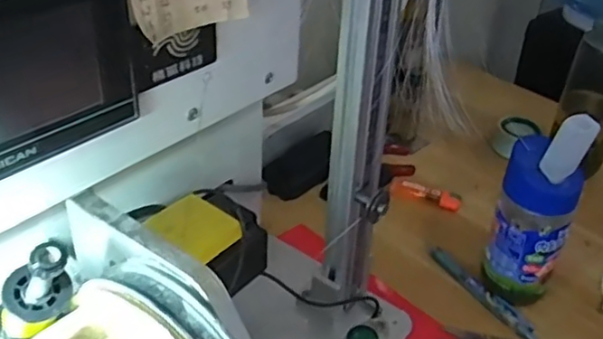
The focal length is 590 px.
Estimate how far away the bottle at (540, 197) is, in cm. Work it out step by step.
Opposite edges: (570, 116), (515, 305)
Physical size ≈ 17.4 cm
Apparent size = √((570 − 515)² + (305 − 116)²) = 197 px
Depth = focal length × physical size ÷ apparent size = 590 × 17.4 ÷ 197 = 52.1 cm
